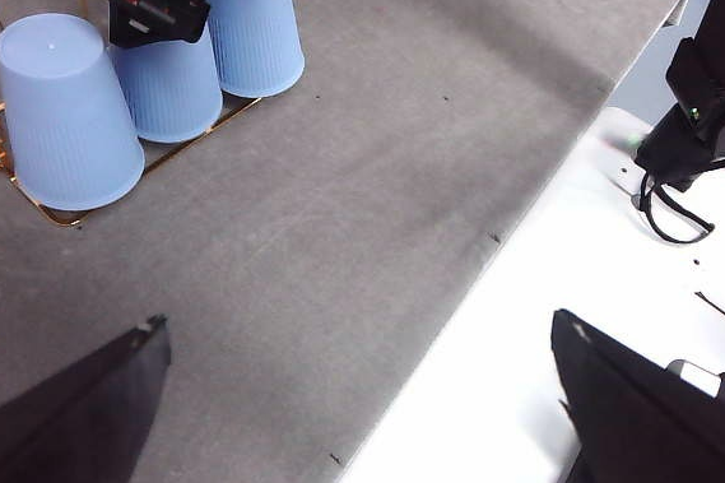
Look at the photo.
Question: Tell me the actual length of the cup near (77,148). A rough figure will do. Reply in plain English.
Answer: Roughly 125 millimeters.

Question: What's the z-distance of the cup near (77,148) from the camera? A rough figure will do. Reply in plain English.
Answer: Roughly 354 millimeters from the viewpoint.

